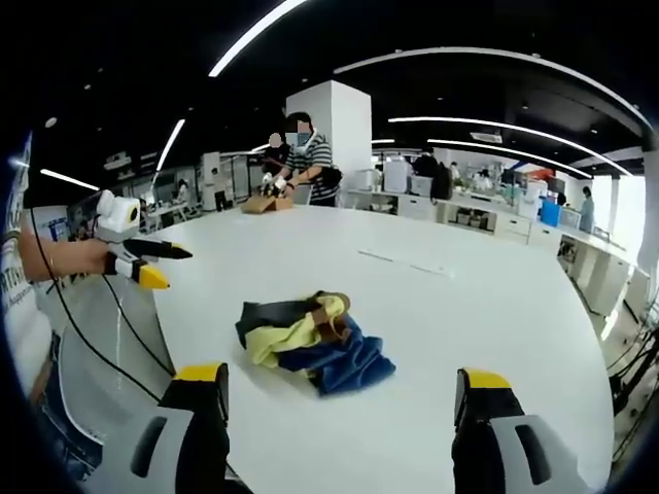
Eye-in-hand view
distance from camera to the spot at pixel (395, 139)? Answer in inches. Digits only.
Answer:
213.9
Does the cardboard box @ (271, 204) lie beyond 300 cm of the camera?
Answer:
nope
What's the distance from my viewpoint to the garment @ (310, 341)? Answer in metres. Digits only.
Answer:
0.268
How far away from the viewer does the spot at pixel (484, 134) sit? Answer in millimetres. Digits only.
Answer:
4124
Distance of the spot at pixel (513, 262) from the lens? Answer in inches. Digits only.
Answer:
22.8
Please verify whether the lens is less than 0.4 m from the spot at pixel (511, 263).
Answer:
nope
